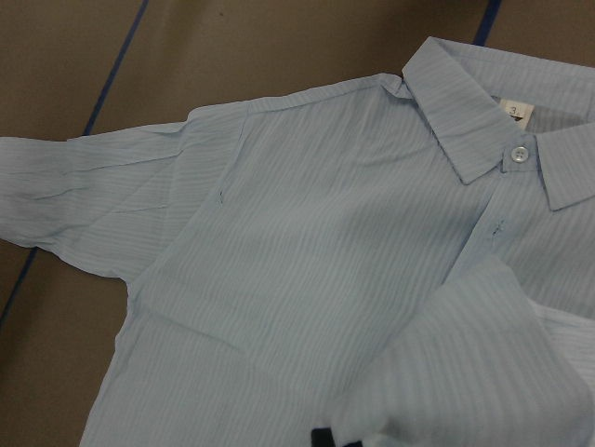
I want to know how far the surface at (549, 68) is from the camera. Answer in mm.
314 millimeters
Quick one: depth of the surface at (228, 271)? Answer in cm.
35.4 centimeters
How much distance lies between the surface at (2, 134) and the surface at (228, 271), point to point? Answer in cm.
34.2 centimeters
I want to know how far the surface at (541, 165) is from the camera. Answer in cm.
29.9 centimeters
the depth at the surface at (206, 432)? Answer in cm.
33.8 centimeters
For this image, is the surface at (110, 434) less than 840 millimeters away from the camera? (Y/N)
Y
